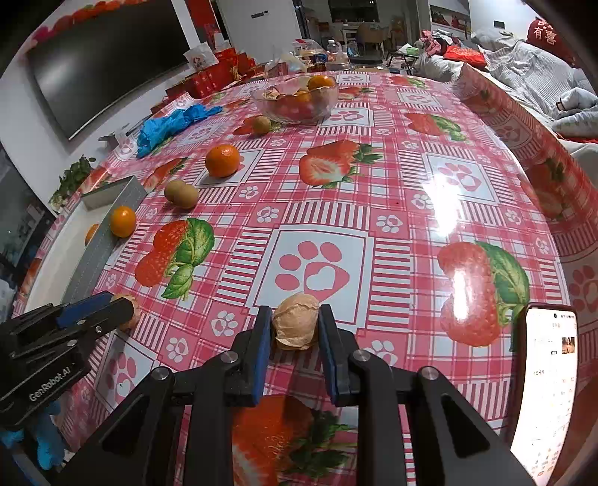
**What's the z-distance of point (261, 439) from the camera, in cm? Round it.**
9 centimetres or so.

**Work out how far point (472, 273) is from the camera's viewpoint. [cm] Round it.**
Looks like 12 centimetres.

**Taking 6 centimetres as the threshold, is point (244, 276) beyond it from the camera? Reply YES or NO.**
YES

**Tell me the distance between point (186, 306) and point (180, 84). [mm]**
Looks like 2175 millimetres.

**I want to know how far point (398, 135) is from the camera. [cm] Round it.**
About 22 centimetres.

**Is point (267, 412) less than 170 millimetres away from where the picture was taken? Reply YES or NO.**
YES

